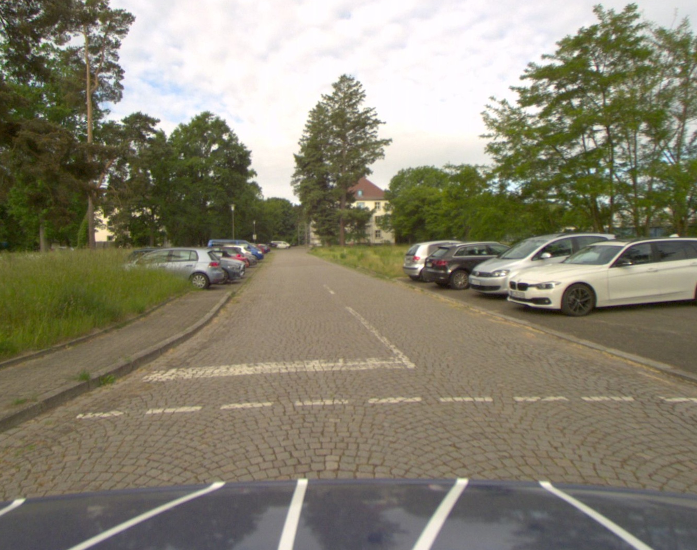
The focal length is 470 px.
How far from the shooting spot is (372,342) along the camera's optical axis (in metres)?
7.96

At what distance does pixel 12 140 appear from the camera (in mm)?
14819

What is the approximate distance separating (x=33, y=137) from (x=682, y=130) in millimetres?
23676

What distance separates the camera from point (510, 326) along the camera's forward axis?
9940mm

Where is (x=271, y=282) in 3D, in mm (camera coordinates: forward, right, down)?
(19718, -3404, 299)

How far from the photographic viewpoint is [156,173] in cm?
7311

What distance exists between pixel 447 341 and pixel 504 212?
13684mm

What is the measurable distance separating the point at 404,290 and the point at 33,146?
14.2 m

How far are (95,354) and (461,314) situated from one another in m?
7.93

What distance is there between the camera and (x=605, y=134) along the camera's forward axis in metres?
20.6

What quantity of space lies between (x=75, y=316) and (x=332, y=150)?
2889 inches

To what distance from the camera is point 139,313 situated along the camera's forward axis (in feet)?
30.9

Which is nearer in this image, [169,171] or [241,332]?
[241,332]

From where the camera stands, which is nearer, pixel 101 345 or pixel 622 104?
pixel 101 345

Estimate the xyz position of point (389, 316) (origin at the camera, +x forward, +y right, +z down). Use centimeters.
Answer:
(1069, 82, 91)

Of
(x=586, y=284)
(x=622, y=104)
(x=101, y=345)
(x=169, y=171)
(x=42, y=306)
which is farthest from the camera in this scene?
(x=169, y=171)

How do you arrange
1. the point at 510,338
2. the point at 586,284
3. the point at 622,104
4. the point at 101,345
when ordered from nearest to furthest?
the point at 101,345 → the point at 510,338 → the point at 586,284 → the point at 622,104

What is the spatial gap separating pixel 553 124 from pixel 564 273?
527 inches

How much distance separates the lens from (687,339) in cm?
824

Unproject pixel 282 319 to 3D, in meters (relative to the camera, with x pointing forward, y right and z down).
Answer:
(10.54, -1.56, 0.98)

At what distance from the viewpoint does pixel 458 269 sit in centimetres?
1483

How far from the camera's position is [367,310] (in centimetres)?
1161

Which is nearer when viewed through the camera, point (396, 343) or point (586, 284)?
point (396, 343)
